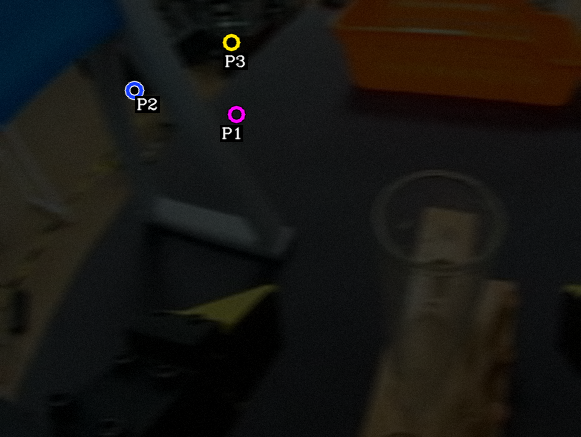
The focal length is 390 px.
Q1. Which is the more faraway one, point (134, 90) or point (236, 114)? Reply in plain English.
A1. Point (134, 90) is further.

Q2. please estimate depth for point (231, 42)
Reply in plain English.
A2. It's 216.3 cm away.

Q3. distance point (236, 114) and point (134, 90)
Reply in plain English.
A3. I'd say 112.1 cm.

